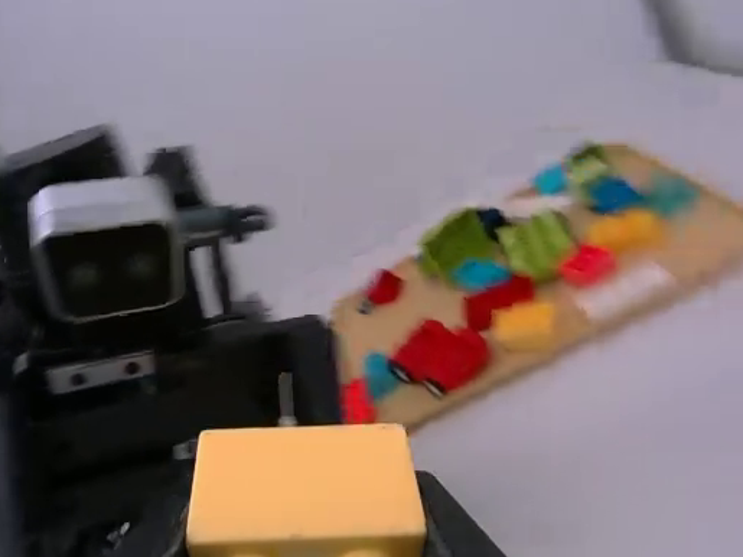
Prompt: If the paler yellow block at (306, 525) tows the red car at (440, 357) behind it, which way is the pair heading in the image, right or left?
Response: left

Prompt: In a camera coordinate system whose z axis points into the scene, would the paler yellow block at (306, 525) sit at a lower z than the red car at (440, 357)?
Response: yes

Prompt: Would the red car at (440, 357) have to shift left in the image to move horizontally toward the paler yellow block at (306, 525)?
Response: yes

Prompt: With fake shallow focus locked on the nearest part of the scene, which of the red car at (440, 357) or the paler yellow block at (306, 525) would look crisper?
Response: the paler yellow block

